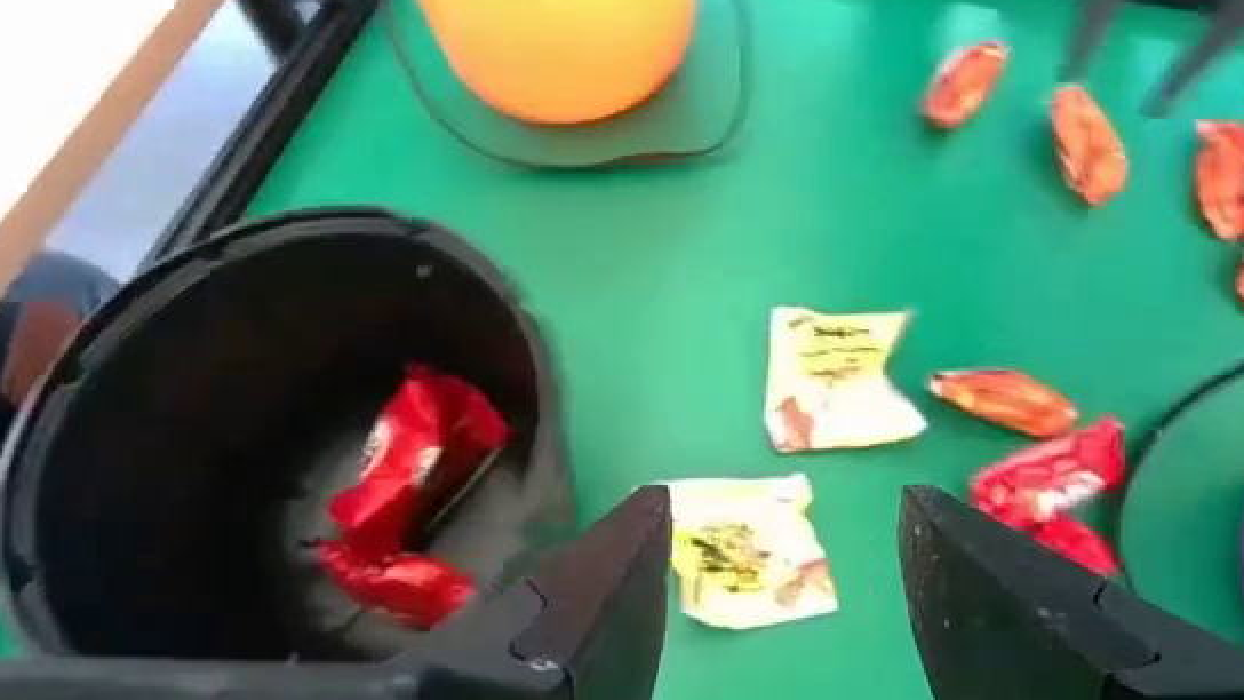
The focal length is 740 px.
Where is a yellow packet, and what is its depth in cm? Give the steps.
Position in the image: (835, 403)
Endpoints: (844, 316), (844, 447)
Span in pixels = 447 - 316 = 131 px
Real span ≈ 6.6 cm
Depth = focal length * real span / span in pixels = 740 * 6.6 / 131 = 37.3 cm
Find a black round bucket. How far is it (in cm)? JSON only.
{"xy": [186, 444], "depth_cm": 29.2}
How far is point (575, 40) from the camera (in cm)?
38.2
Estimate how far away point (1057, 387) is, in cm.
38.0
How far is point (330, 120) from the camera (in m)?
0.464
